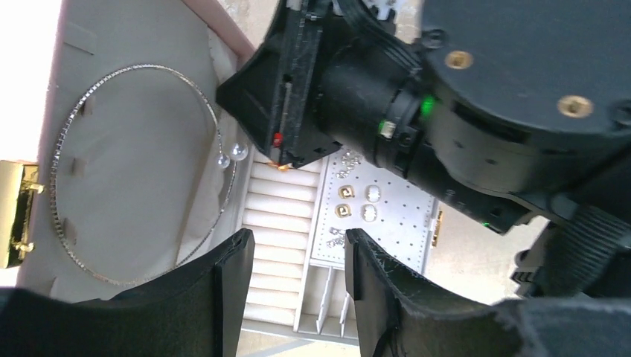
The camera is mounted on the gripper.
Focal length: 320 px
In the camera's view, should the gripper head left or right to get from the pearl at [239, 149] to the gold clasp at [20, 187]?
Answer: Left.
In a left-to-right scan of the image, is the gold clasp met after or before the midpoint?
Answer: Before.
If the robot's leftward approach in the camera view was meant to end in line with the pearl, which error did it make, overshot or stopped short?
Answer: Stopped short.
